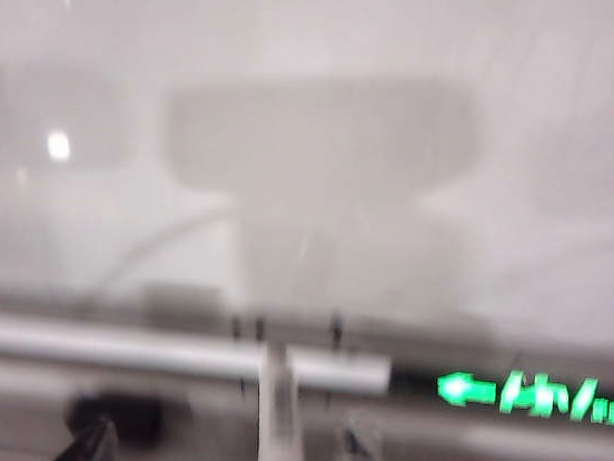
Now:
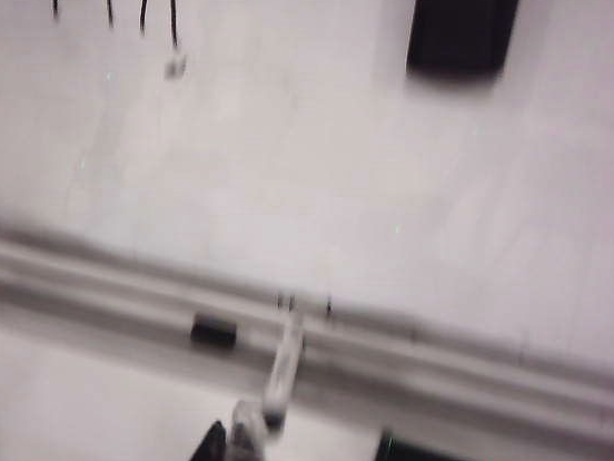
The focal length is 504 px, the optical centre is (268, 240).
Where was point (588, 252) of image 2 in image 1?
out of view
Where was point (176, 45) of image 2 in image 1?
out of view
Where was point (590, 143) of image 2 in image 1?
out of view
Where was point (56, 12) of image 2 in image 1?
out of view
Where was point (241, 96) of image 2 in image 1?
out of view
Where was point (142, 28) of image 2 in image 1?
out of view
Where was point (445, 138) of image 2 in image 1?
out of view
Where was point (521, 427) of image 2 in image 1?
out of view
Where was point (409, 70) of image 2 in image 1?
out of view
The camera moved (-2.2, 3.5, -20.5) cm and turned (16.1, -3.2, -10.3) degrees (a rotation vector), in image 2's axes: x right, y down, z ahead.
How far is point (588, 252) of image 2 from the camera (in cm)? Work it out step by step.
Same point in image 1: out of view, so can't triangulate
Estimated depth ≈ 31.9 cm
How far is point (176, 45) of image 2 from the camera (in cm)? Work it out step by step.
Same point in image 1: out of view, so can't triangulate
Estimated depth ≈ 33.3 cm
